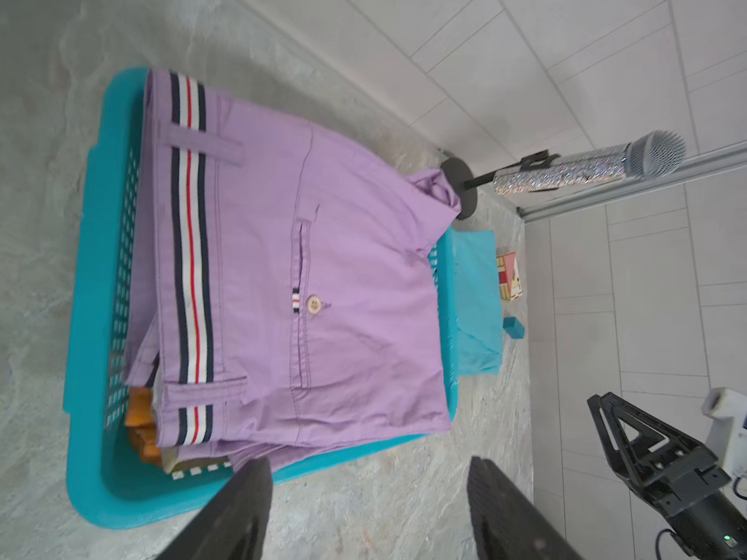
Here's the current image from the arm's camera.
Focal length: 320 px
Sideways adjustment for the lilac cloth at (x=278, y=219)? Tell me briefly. 79 millimetres to the left, approximately.
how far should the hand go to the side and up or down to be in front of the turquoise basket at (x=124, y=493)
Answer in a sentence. The offset is 143 millimetres to the left and 93 millimetres down.
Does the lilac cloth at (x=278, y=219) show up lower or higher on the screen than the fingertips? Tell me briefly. In the photo, the lilac cloth at (x=278, y=219) appears higher than the fingertips.
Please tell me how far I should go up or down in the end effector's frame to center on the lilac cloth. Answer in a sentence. Go 14 millimetres up.
